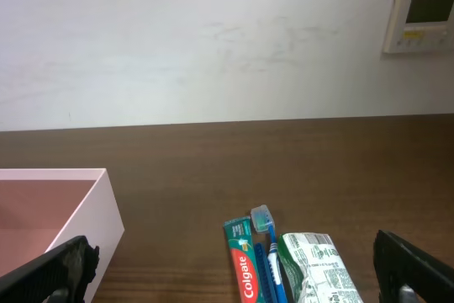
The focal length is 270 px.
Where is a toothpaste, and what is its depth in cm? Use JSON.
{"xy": [236, 226], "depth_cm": 32.5}
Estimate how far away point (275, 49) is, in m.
0.557
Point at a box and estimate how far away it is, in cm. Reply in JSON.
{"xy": [25, 209], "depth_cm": 33.0}
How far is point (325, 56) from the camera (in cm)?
56.5
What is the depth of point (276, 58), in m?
0.566
